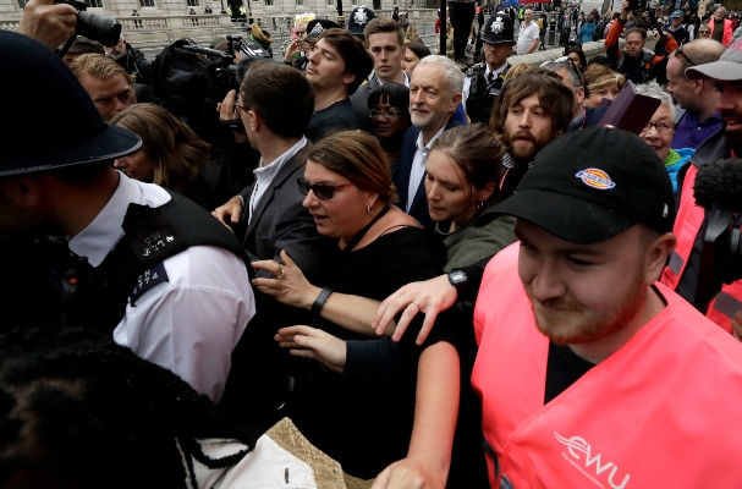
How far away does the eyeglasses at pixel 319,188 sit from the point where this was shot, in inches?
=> The depth is 52.6 in.
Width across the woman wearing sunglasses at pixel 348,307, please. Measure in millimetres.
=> Approximately 381 mm.
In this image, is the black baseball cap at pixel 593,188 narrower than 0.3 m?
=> Yes.
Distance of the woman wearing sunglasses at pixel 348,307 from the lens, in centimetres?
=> Somewhere near 121.6 cm.
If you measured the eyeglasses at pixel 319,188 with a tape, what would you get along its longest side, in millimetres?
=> I'd say 123 mm.
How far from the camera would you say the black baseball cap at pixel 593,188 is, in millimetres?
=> The depth is 843 mm.
